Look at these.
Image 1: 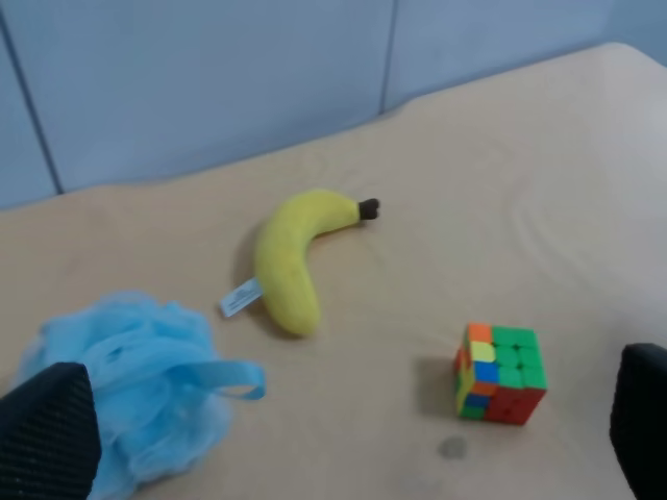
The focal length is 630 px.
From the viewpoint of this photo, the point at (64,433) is 10.6 cm away.
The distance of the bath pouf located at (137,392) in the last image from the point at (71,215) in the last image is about 28.9 cm.
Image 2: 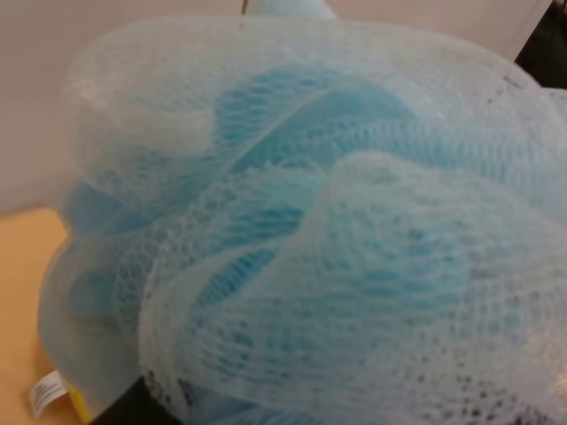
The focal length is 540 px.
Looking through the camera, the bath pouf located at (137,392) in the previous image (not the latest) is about 40.4 cm away.
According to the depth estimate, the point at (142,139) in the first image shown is 65.7 cm from the camera.
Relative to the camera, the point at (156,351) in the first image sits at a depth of 41.2 cm.
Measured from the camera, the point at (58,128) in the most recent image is 51.9 cm away.
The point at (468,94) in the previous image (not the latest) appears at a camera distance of 83.3 cm.
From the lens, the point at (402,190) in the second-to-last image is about 69.6 cm away.
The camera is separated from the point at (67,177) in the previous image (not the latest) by 64.2 cm.
